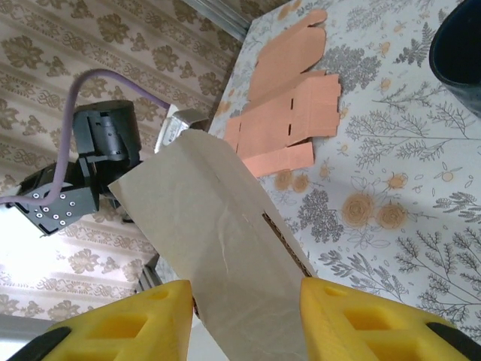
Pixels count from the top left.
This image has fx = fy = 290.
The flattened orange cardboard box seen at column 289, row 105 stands 1.1 inches high.
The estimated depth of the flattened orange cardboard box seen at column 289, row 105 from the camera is 18.9 inches.
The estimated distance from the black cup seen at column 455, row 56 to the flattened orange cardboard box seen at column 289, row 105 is 10.2 inches.
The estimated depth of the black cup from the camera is 9.5 inches.
